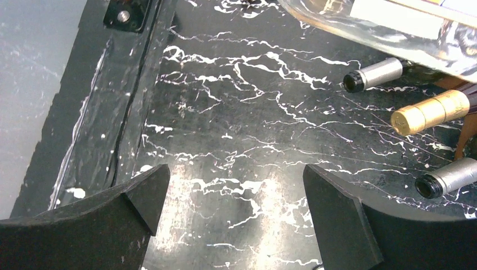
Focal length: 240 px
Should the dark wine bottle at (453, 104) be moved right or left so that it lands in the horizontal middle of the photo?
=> Left
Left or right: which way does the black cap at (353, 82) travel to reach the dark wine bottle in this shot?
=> Right
